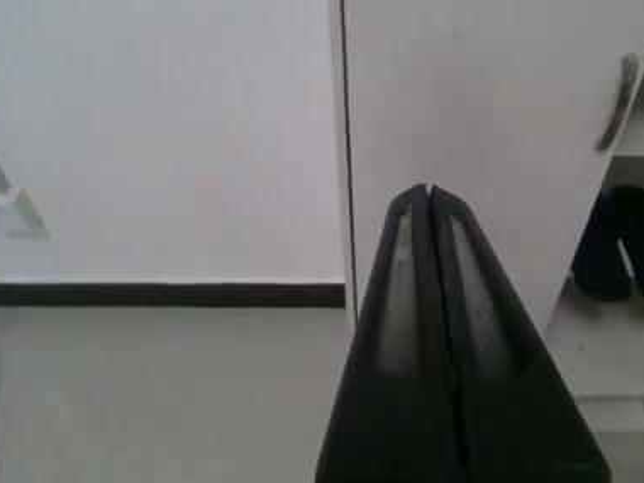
Prompt: From the point at column 592, row 370, how far is the point at column 153, row 366? I need it in centimetres. Roughly is fine. Write numbers in words.
Response: Eighty-seven centimetres

Prompt: Guess how far the point at column 158, row 200 is from the lens. I need it in centimetres. Roughly is fine. Write numbers in words.
Response: One hundred seven centimetres

Prompt: The point at column 55, row 404 — depth? I need it in centimetres. Roughly is fine. Write numbers in words.
Response: One hundred seventeen centimetres

